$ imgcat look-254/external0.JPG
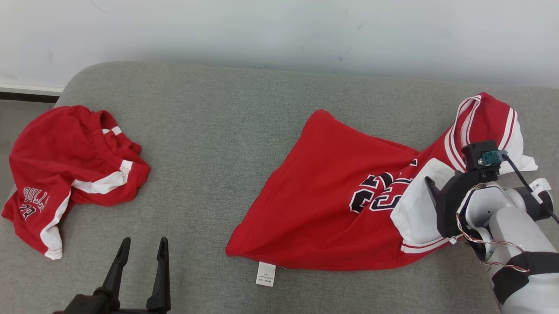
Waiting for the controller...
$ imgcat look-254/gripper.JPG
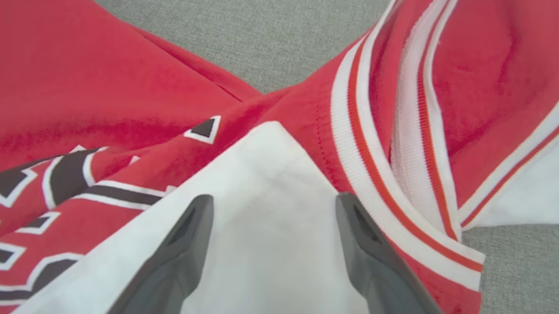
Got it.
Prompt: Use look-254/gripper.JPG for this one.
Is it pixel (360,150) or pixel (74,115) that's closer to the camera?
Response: Pixel (360,150), by the look of it.

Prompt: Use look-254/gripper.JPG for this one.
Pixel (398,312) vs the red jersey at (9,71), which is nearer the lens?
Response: Looks like pixel (398,312).

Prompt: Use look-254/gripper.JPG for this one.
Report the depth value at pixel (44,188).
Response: Around 11.1 cm.

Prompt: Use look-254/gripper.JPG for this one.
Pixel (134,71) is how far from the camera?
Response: The depth is 15.9 cm.

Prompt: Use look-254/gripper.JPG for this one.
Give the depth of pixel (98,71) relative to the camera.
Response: That's 15.8 cm.

